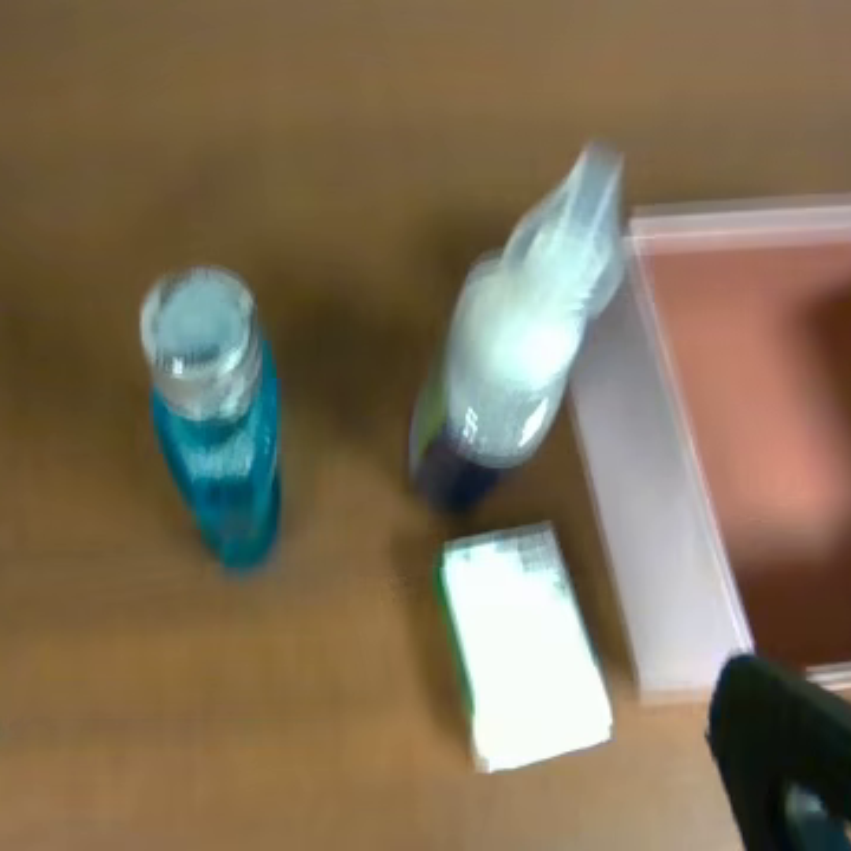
check: width of the soap box < 10 cm?

Yes.

The soap box: how long (cm)? Leave out the unit.

9

Pick the farther one: the spray bottle at pixel column 507, row 355 or the soap box.

soap box

From this vantage point, how far off is the blue bottle at pixel column 216, row 426 (cm)? Leave out the unit.

23

